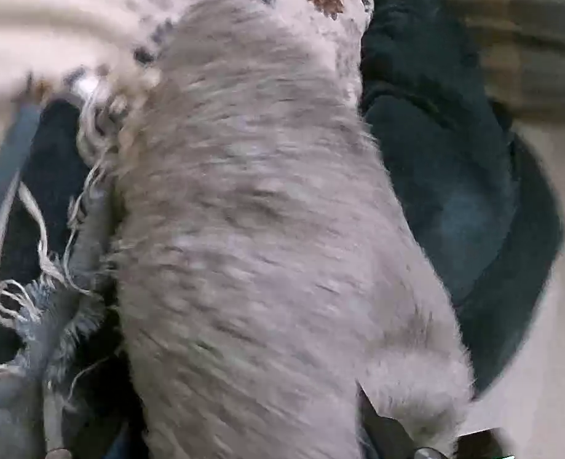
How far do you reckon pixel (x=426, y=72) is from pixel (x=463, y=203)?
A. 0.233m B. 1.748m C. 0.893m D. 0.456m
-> A
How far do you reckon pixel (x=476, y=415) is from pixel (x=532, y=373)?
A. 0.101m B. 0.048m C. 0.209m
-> C
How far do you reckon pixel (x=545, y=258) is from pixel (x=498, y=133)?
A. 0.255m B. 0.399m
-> B
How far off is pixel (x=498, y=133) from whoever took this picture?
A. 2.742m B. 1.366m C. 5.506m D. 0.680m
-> D
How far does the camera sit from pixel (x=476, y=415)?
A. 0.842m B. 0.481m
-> A
